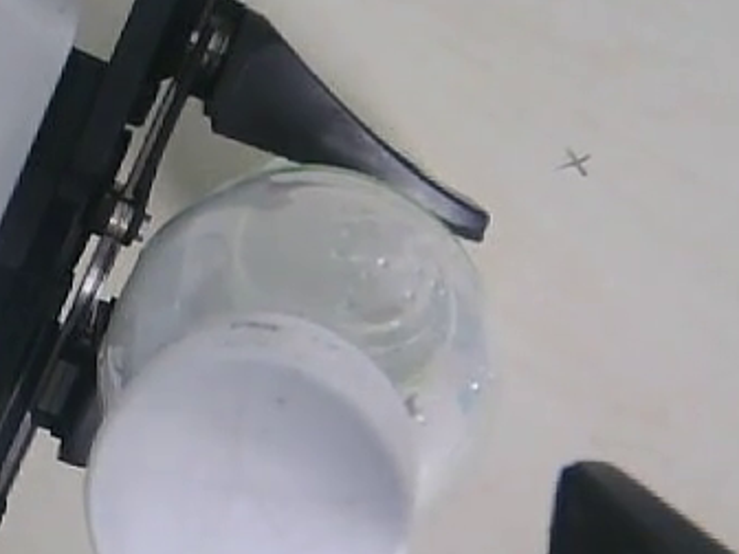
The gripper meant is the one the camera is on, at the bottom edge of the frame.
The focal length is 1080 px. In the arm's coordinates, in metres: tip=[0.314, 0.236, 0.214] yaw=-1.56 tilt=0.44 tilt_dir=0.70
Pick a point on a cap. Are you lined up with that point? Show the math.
Cap: at (247, 517)
Spot straight below the gripper: (279, 532)
Error right in the image ≈ -0.004 m
Error up in the image ≈ 0.001 m
Image right, in the arm's axes = (cos(yaw), sin(yaw)) = (cos(-1.56), sin(-1.56)) = (0.011, -1.000)
Image up, in the arm's axes = (-sin(yaw), cos(yaw)) = (1.000, 0.011)
Move = error right · image right + error up · image up = -0.004 · (0.011, -1.000) + 0.001 · (1.000, 0.011) = (0.001, 0.004) m
Goal = tip + move = (0.314, 0.236) + (0.001, 0.004) = (0.315, 0.240) m
Distance to move = √(0.001² + 0.004²) = 0.004 m
Lined up (within 0.02 m)? 0.004 < 0.02, so yes
